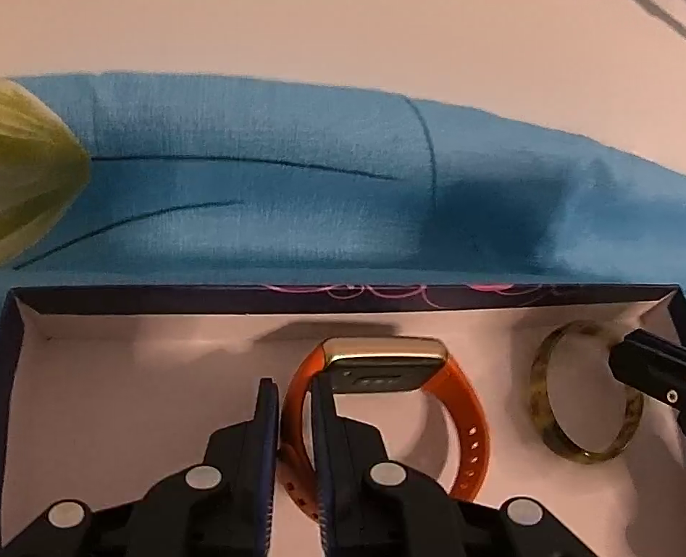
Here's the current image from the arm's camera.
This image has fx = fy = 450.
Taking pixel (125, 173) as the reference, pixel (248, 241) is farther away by 3.3 cm.
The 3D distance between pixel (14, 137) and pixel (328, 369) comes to 15.4 cm.
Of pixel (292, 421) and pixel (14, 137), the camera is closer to pixel (292, 421).
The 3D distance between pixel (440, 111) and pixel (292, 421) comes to 14.9 cm.
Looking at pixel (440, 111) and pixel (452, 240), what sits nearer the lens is pixel (440, 111).
